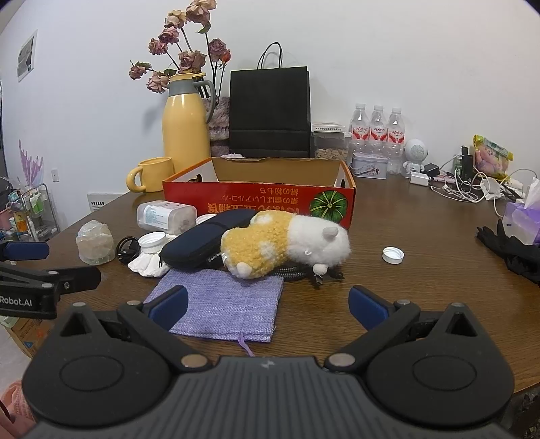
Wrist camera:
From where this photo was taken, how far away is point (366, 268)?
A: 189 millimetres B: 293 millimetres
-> B
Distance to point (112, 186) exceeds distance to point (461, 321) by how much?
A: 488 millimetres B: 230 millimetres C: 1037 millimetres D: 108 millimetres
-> C
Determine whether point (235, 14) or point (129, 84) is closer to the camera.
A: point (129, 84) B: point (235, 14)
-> B
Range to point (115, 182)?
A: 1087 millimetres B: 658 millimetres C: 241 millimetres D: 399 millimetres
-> A
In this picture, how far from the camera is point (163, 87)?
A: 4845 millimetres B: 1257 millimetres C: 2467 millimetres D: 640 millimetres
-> D
